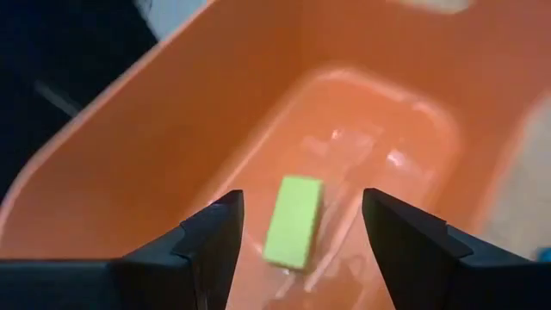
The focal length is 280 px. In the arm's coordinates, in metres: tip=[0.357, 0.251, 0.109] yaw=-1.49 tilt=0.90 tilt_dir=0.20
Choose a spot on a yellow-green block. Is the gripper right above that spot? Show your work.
Yellow-green block: pixel (294, 223)
Where the gripper would land: (316, 260)
Offset right in the image ≈ -0.012 m
Offset up in the image ≈ 0.021 m
Image right, in the arm's axes = (cos(yaw), sin(yaw)) = (cos(-1.49), sin(-1.49)) = (0.081, -0.997)
Image up, in the arm's axes = (-sin(yaw), cos(yaw)) = (0.997, 0.081)
Move = offset right × image right + offset up × image up = -0.012 × (0.081, -0.997) + 0.021 × (0.997, 0.081) = (0.020, 0.014) m
New position = tip + move = (0.357, 0.251) + (0.020, 0.014) = (0.377, 0.265) m
Distance to move = √(0.020² + 0.014²) = 0.024 m
Lined up (within 0.02 m)? 0.024 ≥ 0.02, so no
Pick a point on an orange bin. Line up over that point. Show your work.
Orange bin: pixel (362, 94)
Where the gripper would land: (316, 260)
Offset right in the image ≈ 0.055 m
Offset up in the image ≈ 0.147 m
Image right, in the arm's axes = (cos(yaw), sin(yaw)) = (cos(-1.49), sin(-1.49)) = (0.081, -0.997)
Image up, in the arm's axes = (-sin(yaw), cos(yaw)) = (0.997, 0.081)
Move = offset right × image right + offset up × image up = 0.055 × (0.081, -0.997) + 0.147 × (0.997, 0.081) = (0.151, -0.043) m
New position = tip + move = (0.357, 0.251) + (0.151, -0.043) = (0.508, 0.208) m
Distance to move = √(0.151² + (-0.043)²) = 0.157 m
Lined up before the move (within 0.02 m)? 0.157 ≥ 0.02, so no
